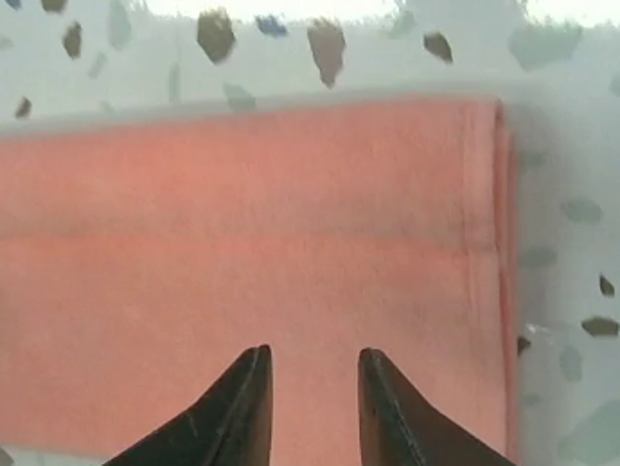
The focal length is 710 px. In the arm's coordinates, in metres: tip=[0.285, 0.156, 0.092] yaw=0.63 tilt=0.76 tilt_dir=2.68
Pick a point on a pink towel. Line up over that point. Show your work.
Pink towel: at (72, 279)
Where the gripper would land: (404, 298)
Gap right in the picture ≈ -0.125 m
Gap up in the picture ≈ -0.005 m (measured parallel to the ground, though from here the point appears above the landing spot)
Picture right, in the arm's axes = (cos(yaw), sin(yaw)) = (cos(0.63), sin(0.63)) = (0.808, 0.589)
Picture up, in the arm's axes = (-sin(yaw), cos(yaw)) = (-0.589, 0.808)
Move = gap right × picture right + gap up × picture up = -0.125 × (0.808, 0.589) + (-0.005) × (-0.589, 0.808) = (-0.098, -0.078) m
Goal = tip + move = (0.285, 0.156) + (-0.098, -0.078) = (0.187, 0.078) m
Distance to move = √((-0.098)² + (-0.078)²) = 0.125 m
Lined up to begin with (within 0.02 m)? 0.125 ≥ 0.02, so no
